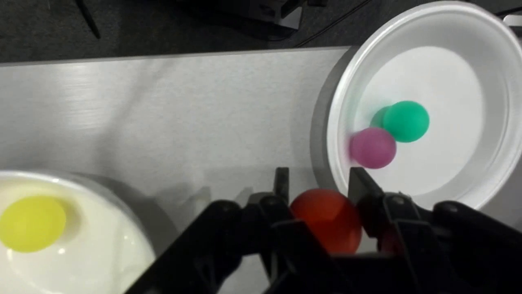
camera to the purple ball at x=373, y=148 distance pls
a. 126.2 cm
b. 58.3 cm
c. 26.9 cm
c. 26.9 cm
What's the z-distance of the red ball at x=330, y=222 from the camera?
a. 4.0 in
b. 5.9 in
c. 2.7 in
b. 5.9 in
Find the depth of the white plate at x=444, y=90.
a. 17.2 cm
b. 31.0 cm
b. 31.0 cm
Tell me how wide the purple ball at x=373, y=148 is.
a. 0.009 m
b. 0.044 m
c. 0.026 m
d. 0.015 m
b. 0.044 m
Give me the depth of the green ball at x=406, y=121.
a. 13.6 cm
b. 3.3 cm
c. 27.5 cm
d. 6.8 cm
c. 27.5 cm
